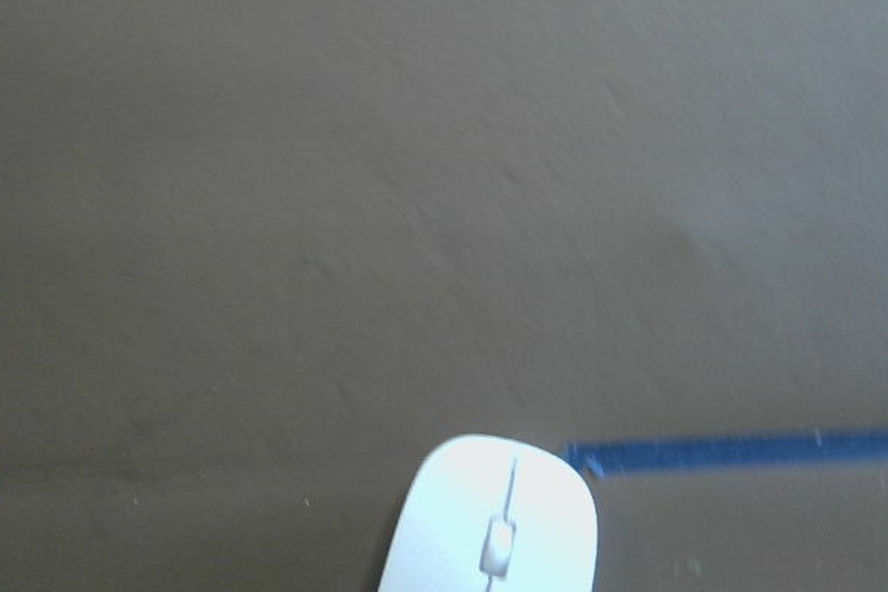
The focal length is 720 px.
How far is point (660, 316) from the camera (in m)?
0.231
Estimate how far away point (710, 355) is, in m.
0.230
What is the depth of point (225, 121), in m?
0.239
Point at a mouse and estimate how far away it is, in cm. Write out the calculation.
Pixel: (498, 515)
Endpoints: (402, 512), (595, 512)
Apparent size = 595 − 402 = 193 px
Physical size ≈ 5.8 cm
Distance from the camera = focal length × physical size ÷ apparent size = 720 × 5.8 ÷ 193 = 21.6 cm
